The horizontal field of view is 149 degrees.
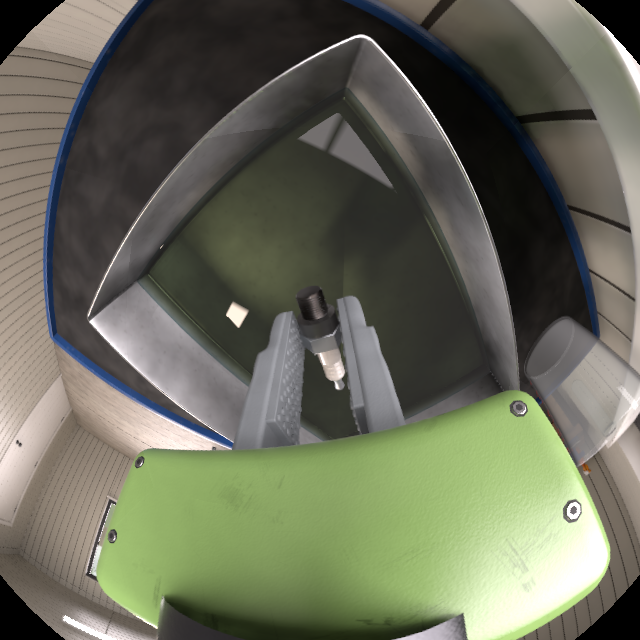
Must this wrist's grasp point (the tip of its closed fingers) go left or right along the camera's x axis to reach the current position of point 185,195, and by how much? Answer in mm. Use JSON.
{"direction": "left", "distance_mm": 65}

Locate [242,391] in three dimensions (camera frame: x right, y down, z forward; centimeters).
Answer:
(-6.3, 5.8, 18.8)

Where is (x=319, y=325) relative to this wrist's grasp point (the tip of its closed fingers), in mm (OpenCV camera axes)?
(0, 9, -30)

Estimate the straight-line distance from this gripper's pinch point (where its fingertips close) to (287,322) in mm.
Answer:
32

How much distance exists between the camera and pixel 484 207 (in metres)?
0.144

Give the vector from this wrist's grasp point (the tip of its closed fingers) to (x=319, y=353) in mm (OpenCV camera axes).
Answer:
(0, 25, -14)

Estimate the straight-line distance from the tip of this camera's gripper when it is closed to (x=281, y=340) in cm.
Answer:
4.5

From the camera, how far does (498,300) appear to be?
0.346 ft

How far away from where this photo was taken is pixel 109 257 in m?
0.157

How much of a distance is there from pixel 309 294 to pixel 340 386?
0.214 feet

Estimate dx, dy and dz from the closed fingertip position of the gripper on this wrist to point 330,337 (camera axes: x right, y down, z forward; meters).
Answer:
(0.005, 0.015, -0.026)

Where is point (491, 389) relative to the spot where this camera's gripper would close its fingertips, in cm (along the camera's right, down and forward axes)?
(16.0, 7.1, 3.8)

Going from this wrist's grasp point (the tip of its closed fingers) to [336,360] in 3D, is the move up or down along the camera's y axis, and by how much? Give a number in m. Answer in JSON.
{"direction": "down", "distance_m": 0.029}

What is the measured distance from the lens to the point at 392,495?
32 millimetres

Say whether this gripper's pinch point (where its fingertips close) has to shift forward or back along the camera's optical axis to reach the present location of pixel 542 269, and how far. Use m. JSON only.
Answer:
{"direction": "forward", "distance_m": 0.020}

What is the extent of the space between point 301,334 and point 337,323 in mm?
20

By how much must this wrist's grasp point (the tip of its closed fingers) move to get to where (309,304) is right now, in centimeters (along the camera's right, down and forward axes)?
(-0.5, -0.1, -3.2)

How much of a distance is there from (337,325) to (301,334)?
0.76 inches

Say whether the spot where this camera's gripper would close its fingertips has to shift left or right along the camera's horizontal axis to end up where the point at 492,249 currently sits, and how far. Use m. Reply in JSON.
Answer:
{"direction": "right", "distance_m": 0.073}

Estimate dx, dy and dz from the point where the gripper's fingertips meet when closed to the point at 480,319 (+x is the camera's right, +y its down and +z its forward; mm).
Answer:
(119, 6, 10)
